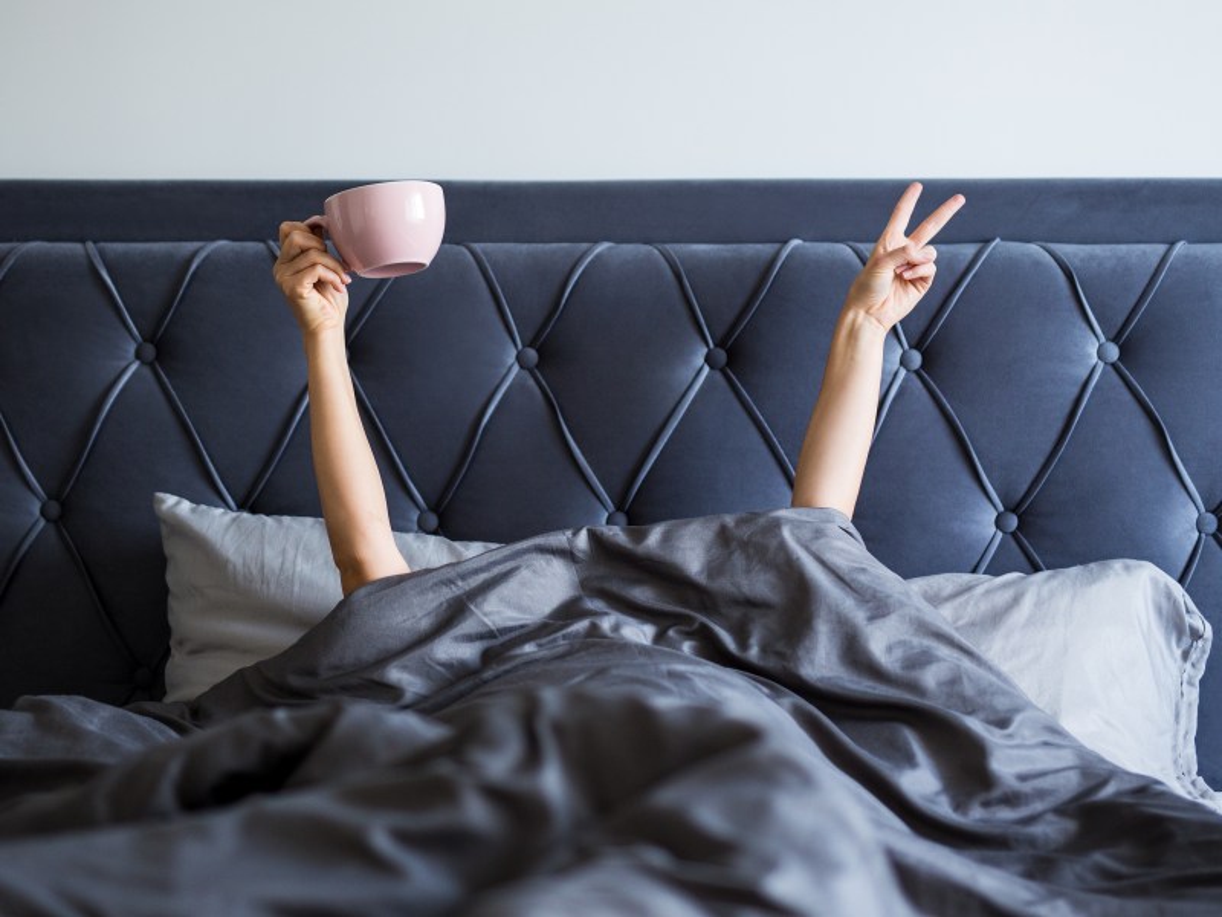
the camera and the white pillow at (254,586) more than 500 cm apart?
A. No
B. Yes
A
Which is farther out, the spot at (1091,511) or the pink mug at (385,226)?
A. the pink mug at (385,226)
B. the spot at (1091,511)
B
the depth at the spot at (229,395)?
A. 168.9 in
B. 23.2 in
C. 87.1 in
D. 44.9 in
C
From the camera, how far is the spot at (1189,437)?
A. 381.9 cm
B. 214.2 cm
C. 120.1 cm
B
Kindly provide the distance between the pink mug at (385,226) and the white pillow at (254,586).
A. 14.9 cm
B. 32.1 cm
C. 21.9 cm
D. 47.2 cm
D
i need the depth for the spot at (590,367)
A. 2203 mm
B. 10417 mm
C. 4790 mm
A
